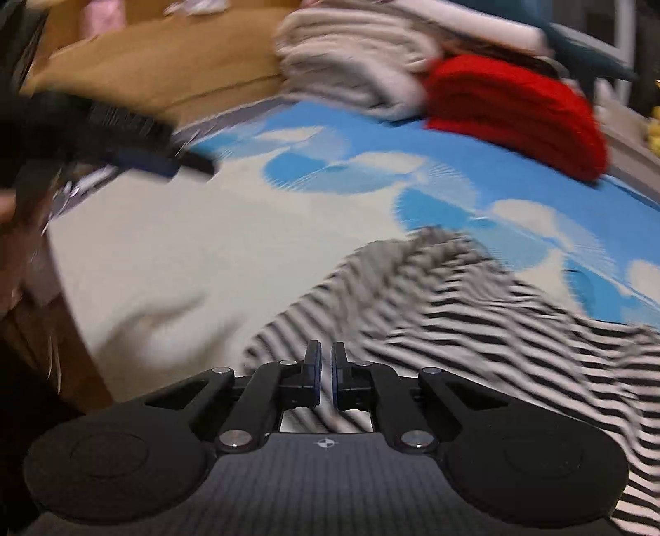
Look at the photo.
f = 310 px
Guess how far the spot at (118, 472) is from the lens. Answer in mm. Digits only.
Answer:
39
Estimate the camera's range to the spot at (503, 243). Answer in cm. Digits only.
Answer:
39.8
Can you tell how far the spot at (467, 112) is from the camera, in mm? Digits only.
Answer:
714
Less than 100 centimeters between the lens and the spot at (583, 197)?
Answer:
Yes
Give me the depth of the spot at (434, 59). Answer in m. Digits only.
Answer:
0.717
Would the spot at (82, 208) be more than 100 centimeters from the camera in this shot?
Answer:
No
